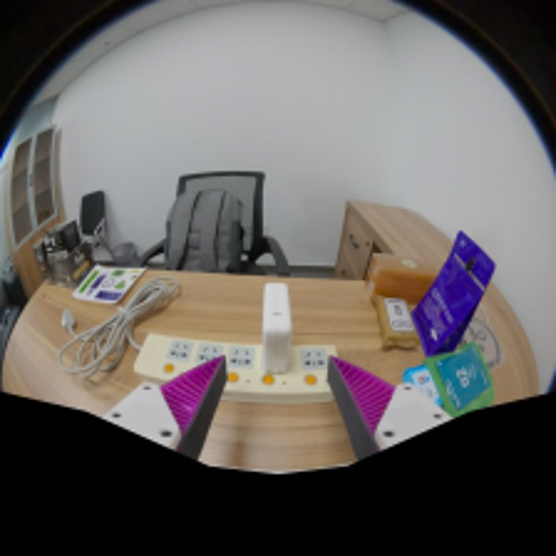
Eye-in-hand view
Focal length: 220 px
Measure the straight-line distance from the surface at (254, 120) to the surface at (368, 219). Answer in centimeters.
About 96.2 cm apart.

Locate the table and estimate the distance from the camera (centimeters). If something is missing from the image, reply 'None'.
(274, 438), 19.6 cm

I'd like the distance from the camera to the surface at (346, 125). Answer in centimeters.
It's 112.1 cm away.

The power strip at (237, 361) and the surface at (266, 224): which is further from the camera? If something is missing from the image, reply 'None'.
The surface at (266, 224) is further.

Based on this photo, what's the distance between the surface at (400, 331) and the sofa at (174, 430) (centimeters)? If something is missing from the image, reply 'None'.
None

